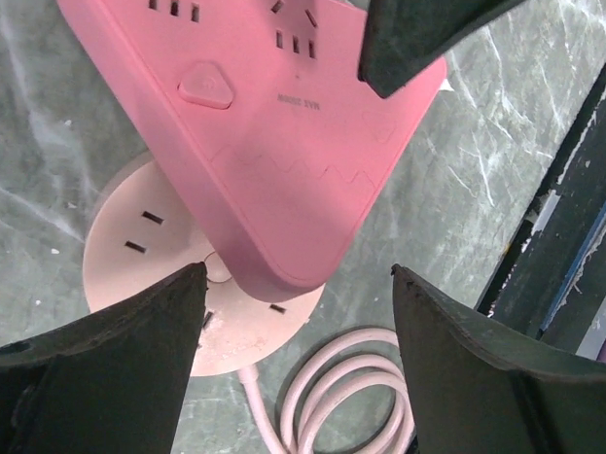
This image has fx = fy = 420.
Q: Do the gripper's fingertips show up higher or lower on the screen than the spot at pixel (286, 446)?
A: higher
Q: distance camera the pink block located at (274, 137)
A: 0.134 metres
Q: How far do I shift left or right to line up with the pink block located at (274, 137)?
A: 0.007 metres to the left
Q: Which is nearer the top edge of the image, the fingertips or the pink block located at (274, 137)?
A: the pink block located at (274, 137)
